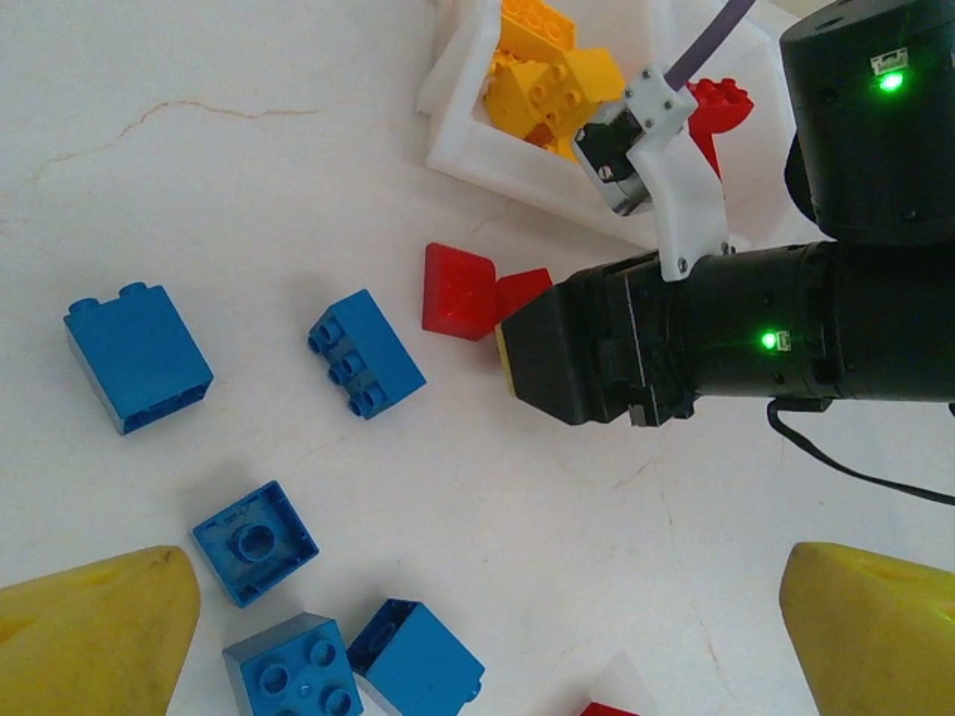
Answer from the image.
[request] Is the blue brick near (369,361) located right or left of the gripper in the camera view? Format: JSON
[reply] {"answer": "left"}
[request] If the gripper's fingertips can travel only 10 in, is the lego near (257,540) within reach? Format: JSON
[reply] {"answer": true}
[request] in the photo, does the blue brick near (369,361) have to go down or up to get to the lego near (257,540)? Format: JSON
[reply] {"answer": "down"}
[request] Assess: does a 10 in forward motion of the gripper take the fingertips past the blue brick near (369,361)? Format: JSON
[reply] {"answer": true}
